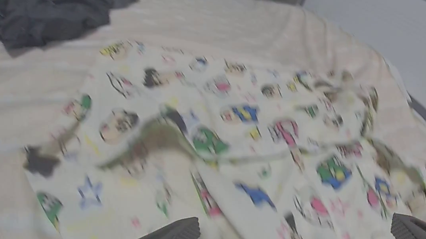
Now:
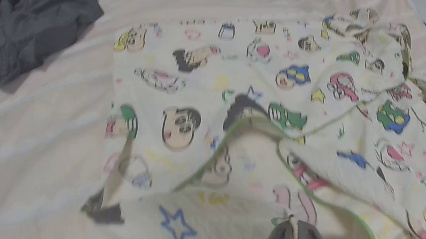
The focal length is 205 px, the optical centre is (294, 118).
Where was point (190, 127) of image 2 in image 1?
[126, 128]
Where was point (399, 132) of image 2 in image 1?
[336, 187]
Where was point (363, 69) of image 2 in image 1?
[320, 123]
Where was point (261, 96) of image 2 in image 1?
[196, 119]
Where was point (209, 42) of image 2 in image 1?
[177, 69]
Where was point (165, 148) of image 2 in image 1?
[99, 137]
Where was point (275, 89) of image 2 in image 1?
[215, 118]
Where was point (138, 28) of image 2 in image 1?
[125, 42]
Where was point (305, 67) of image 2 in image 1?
[256, 108]
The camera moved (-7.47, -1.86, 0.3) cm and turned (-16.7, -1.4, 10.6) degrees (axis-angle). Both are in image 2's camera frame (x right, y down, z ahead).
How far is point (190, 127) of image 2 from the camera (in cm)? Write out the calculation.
Same point in image 1: (126, 128)
Lens distortion: too large to triangulate
Estimated depth ≈ 17.9 cm
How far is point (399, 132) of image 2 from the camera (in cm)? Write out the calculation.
Same point in image 1: (336, 187)
Lens distortion: too large to triangulate
Estimated depth ≈ 26.0 cm
